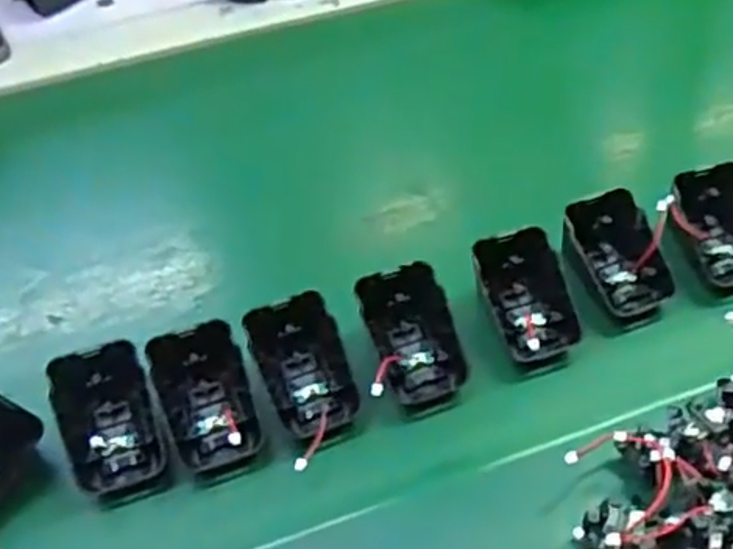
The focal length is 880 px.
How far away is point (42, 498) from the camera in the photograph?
41.3cm

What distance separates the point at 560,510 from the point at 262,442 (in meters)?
0.15

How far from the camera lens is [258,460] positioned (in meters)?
0.43

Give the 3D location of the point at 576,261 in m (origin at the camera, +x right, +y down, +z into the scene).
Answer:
(0.114, -0.007, 0.473)

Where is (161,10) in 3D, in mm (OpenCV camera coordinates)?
(-155, -200, 687)

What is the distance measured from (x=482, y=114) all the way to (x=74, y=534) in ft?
2.19

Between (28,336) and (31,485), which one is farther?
(28,336)

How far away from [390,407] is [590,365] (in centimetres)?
10.8

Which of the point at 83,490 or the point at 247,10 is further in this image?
the point at 247,10

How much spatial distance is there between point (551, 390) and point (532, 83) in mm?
550

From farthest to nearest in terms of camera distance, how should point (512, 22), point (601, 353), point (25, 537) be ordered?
point (512, 22) → point (601, 353) → point (25, 537)

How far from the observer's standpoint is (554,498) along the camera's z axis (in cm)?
40.1

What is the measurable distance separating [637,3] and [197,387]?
24.33 inches

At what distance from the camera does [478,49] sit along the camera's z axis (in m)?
0.91

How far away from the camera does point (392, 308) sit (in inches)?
17.85

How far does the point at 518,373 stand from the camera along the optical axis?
17.80 inches

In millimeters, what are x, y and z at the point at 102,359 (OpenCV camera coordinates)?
(-126, 41, 425)

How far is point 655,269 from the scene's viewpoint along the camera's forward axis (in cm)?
46.8

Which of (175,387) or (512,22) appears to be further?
(512,22)

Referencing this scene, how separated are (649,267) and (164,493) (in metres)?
0.28

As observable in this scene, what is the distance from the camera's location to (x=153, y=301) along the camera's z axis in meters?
0.51

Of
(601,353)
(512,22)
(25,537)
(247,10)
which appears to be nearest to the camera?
(25,537)

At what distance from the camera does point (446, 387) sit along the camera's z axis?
17.52 inches
